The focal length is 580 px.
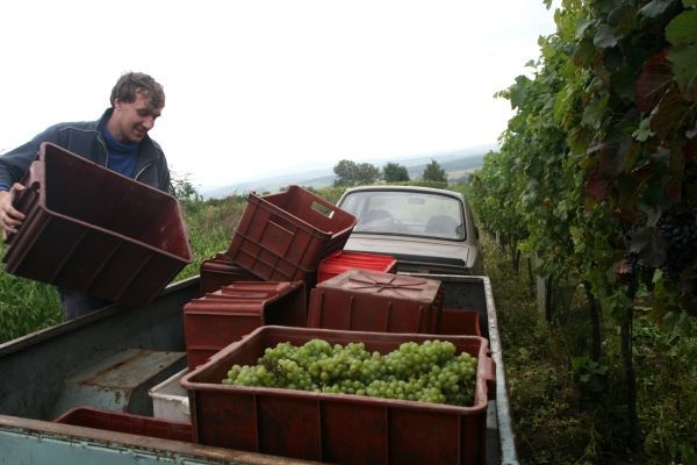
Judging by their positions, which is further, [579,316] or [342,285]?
[579,316]

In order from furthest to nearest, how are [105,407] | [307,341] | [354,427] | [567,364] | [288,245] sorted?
[567,364] > [288,245] > [105,407] > [307,341] > [354,427]

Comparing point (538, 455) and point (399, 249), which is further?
point (399, 249)

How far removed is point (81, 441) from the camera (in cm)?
167

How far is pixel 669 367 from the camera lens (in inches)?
182

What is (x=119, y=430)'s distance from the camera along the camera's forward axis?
1.95m

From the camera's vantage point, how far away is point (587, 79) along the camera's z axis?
2.59 meters

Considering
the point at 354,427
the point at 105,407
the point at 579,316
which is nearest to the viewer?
the point at 354,427

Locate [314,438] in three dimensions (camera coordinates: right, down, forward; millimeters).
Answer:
(-96, 578, 1625)

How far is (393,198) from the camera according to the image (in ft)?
19.9

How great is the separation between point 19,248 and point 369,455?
2047 mm

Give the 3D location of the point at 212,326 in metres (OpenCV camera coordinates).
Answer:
(-0.67, 0.46, 2.84)

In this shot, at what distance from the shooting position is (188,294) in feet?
12.5

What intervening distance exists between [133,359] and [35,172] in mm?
1036

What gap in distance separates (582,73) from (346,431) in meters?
2.03

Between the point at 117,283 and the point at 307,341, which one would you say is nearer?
the point at 307,341

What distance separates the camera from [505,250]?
13.5 meters

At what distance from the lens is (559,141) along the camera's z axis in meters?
4.13

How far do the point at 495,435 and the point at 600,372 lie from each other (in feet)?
7.64

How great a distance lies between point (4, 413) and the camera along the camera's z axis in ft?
7.89

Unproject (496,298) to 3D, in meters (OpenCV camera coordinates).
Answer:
(2.14, 0.95, 8.37)

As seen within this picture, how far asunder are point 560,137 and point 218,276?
2.54 metres

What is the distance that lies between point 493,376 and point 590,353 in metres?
3.68
